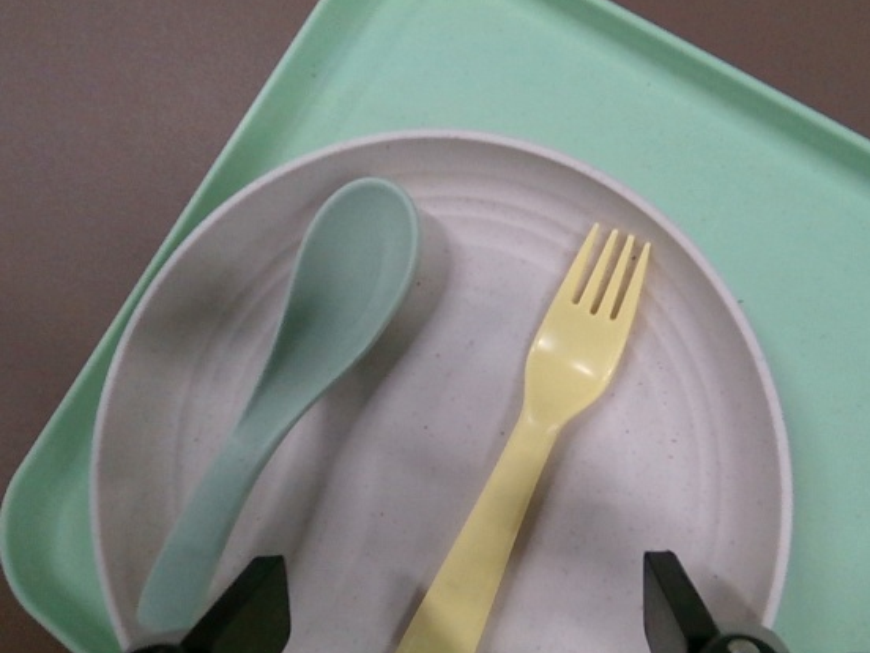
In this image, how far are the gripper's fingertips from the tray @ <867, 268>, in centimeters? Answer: Around 14.4 cm
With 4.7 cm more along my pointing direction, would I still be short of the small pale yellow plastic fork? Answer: No
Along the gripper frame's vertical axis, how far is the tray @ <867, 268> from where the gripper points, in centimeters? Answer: Up: 8.1 cm
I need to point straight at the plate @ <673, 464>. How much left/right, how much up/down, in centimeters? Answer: Right: 5.9 cm / up: 2.4 cm
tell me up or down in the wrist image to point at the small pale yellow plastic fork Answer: Up
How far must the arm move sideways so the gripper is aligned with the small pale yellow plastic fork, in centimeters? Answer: Right: 3.1 cm
